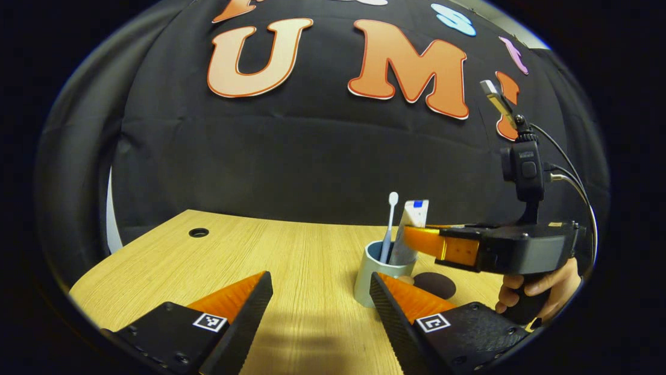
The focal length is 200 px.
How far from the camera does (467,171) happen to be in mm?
549

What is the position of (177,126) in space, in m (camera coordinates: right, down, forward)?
(-0.503, -0.232, 0.439)

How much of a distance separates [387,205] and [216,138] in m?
0.567

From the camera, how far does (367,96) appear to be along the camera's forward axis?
46.3 cm

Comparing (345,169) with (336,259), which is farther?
(345,169)

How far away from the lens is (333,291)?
27.5cm

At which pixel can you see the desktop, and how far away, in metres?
[274, 254], 0.366 metres

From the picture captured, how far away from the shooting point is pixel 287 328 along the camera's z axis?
0.603 ft

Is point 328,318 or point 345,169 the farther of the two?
point 345,169

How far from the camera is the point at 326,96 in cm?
46.1

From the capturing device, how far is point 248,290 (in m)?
0.101

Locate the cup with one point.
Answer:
(366, 281)

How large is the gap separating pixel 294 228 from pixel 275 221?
68 millimetres

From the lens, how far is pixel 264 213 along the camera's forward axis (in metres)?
0.551

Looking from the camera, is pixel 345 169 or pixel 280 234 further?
pixel 345 169

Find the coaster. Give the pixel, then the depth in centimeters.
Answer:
(436, 283), 28.9 centimeters

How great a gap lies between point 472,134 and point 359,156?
42.7 cm

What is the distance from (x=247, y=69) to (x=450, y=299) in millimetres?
793

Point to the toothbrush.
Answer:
[389,223]

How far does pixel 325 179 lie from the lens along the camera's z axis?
0.533 metres

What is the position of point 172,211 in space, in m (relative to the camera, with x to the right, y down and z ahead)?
(-0.598, 0.100, 0.521)
